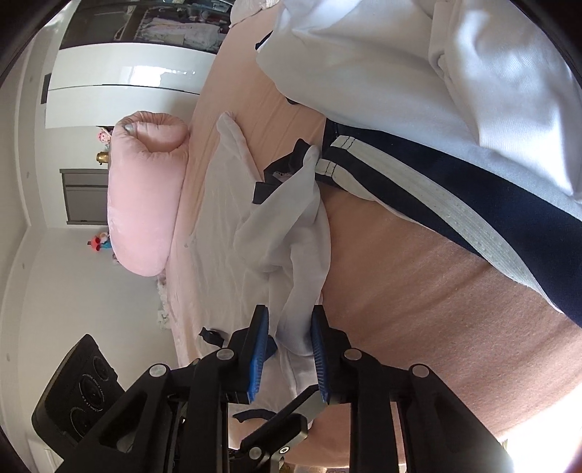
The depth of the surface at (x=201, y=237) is 45.5 cm.
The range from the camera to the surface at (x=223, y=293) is 31.3 cm.
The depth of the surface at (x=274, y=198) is 13.7 cm.
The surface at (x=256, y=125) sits 25.1 cm from the camera.
